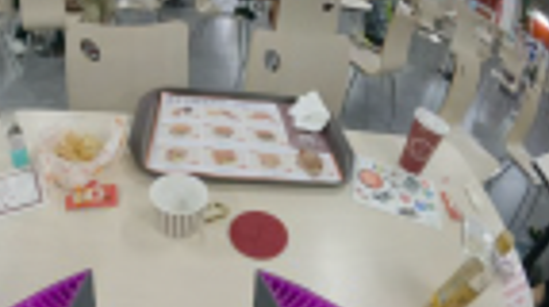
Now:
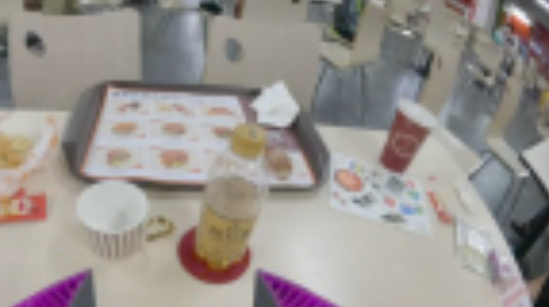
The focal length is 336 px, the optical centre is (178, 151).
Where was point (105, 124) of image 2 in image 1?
[163, 126]
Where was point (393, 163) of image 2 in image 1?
[410, 164]
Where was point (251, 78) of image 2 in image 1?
[287, 86]
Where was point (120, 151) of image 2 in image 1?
[178, 149]
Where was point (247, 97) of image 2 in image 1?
[285, 105]
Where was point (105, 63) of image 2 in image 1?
[156, 70]
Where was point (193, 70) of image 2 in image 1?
[229, 73]
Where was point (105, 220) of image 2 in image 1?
[173, 205]
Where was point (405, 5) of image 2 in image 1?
[432, 10]
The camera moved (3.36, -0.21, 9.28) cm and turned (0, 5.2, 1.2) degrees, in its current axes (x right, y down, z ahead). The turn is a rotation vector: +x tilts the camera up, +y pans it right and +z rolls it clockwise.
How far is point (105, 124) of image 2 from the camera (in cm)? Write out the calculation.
Same point in image 1: (163, 126)
Lens distortion: small
With the camera's turn undone = (163, 126) rotated by (0, -5.2, -1.2) degrees = (132, 126)
Parallax in x = 132 - 105 = 27 px
Pixels from centre = 132 - 178 = -46 px
Depth = (focal length · move right - pixels from centre · move ahead) / parallax = (336 · 3.36 - (-46) · 9.28) / 27 = (1128.96 - (-426.88)) / 27 = 1555.84 / 27 = 57.6 cm
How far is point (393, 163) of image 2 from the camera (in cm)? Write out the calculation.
Same point in image 1: (410, 164)
Lens distortion: too large to triangulate
Estimated depth ≈ 54.5 cm
